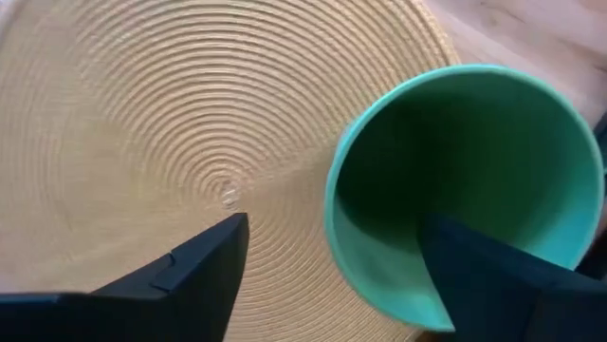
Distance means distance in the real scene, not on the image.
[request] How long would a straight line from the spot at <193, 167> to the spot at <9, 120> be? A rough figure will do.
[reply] 13 centimeters
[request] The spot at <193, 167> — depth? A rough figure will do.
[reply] 22 centimeters
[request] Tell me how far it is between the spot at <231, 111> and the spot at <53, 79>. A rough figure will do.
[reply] 12 centimeters
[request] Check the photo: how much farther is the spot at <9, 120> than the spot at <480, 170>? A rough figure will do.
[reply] 5 centimeters
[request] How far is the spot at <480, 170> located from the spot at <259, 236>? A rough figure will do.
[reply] 15 centimeters
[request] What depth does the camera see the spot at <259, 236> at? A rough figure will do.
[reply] 23 centimeters
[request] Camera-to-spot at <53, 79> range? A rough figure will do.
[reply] 20 centimeters
